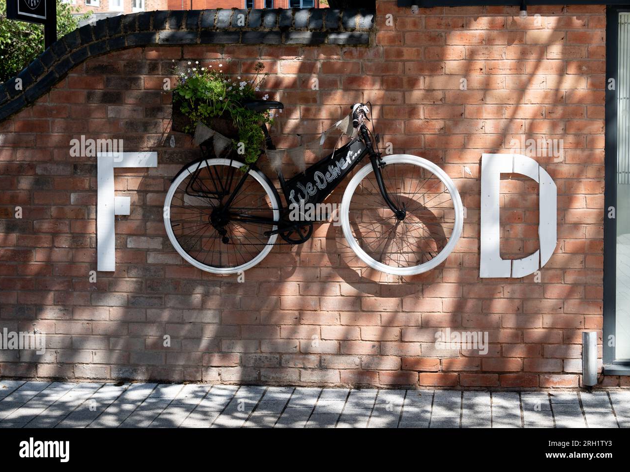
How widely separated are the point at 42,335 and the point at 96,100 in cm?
196

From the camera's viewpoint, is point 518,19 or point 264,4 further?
point 264,4

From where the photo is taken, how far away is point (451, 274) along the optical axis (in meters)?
6.16

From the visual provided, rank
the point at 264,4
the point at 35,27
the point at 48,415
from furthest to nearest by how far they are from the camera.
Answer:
the point at 264,4, the point at 35,27, the point at 48,415

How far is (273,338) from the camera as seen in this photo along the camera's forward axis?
633 centimetres

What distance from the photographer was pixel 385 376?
6261 millimetres

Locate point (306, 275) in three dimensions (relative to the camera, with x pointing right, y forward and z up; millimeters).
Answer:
(-66, 6266, -313)

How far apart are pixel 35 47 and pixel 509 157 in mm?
15261

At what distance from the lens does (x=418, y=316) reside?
6.19 metres

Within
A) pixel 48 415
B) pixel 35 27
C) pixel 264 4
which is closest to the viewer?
pixel 48 415

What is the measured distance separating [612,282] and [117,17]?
4.36 meters

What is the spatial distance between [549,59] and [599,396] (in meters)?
2.56

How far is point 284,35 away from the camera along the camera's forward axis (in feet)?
20.1

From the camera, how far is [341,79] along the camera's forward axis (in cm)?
614

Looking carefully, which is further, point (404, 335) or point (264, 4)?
point (264, 4)

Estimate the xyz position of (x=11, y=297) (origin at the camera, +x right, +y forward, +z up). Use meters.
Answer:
(-2.48, 6.52, -0.51)

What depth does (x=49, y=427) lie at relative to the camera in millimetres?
5400

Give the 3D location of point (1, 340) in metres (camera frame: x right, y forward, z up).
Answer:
(-2.58, 6.56, -0.86)

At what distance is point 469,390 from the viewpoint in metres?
6.21

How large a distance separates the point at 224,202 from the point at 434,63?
1932 millimetres

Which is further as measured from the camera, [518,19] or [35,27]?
[35,27]

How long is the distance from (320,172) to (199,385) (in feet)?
6.47

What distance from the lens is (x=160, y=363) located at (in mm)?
6427
